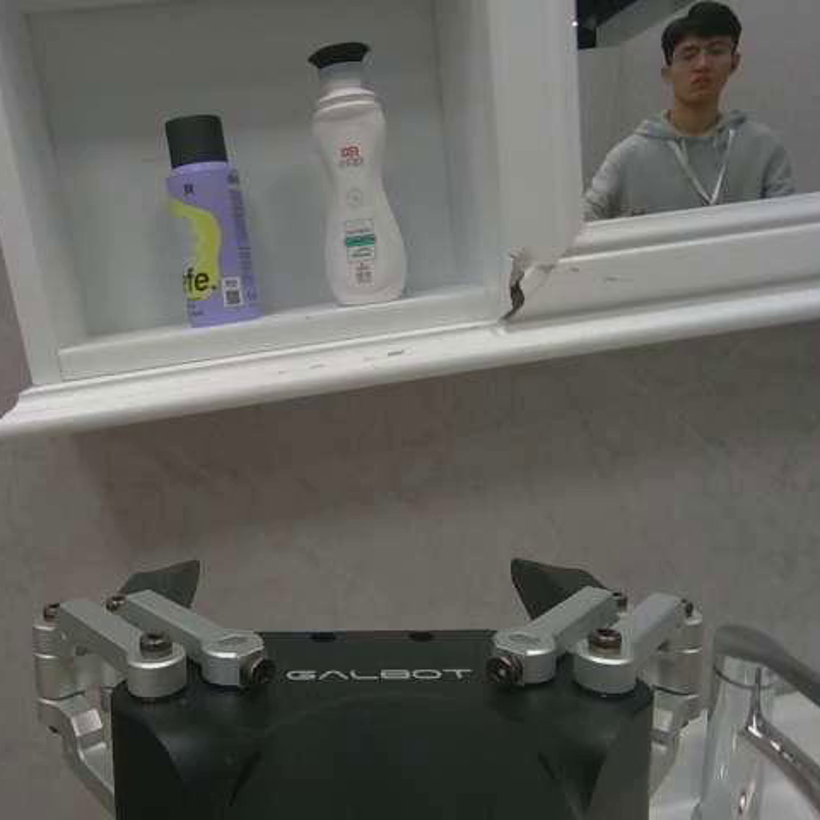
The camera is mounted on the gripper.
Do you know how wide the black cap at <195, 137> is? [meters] About 0.03 m
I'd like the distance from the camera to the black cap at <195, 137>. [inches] About 15 in
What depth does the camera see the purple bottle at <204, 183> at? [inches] About 16 in
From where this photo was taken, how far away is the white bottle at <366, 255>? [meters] About 0.39 m
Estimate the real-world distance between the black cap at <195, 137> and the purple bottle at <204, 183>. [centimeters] About 3 cm
